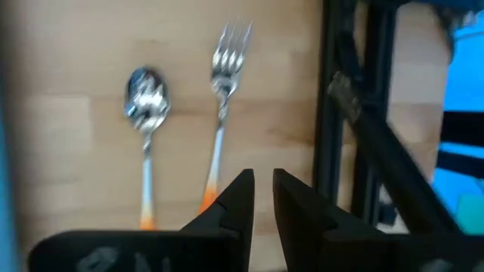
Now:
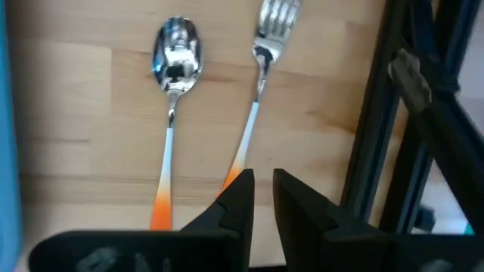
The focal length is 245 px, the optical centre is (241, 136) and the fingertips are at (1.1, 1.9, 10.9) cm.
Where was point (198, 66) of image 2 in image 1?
[166, 104]
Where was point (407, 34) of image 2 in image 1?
[338, 59]
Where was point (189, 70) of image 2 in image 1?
[158, 110]
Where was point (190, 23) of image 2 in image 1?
[155, 70]
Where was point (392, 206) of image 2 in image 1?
[358, 205]
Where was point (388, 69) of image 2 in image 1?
[328, 89]
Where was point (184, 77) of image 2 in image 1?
[154, 116]
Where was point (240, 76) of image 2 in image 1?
[203, 108]
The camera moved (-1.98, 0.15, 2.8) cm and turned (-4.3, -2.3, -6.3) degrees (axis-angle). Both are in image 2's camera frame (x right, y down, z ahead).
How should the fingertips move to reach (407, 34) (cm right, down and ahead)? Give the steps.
In image 1: (338, 59)
Lens distortion: small
Without the rotation = (338, 59) rotated by (4.3, 2.3, 6.3) degrees = (362, 49)
Shift in x = 362 - 407 = -45 px
Pixels from centre = 362 - 241 = 121 px
Depth = (focal length * move right - pixels from centre * move ahead) / shift = (245 * (-1.98) - 121 * 2.8) / (-45) = (-485.1 - 338.8) / (-45) = -823.9 / (-45) = 18.3 cm
Right of the camera ≈ 12.6 cm
Down from the camera ≈ -7.7 cm
Offset = (right, down, depth) - fingertips = (12.6, -7.7, 18.3) - (1.1, 1.9, 10.9) = (11.5, -9.6, 7.4) cm
Is that point where the fingertips would close? no
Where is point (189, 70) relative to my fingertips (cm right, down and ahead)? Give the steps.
In image 1: (158, 110)
Lens distortion: small
Without the rotation = (158, 110) rotated by (4.3, 2.3, 6.3) degrees = (172, 83)
Shift in x = 172 - 189 = -17 px
Pixels from centre = 172 - 241 = -69 px
Depth = (focal length * move right - pixels from centre * move ahead) / shift = (245 * (-1.98) - (-69) * 2.8) / (-17) = (-485.1 - (-193.2)) / (-17) = -291.9 / (-17) = 17.2 cm
Right of the camera = (x - centre x) * depth / focal length = (189 - 241) * 17.2 / 245 = -3.7 cm
Down from the camera = (y - centre y) * depth / focal length = (70 - 136) * 17.2 / 245 = -4.6 cm
Offset = (right, down, depth) - fingertips = (-3.7, -4.6, 17.2) - (1.1, 1.9, 10.9) = (-4.8, -6.5, 6.3) cm
Is that point where the fingertips would close? no
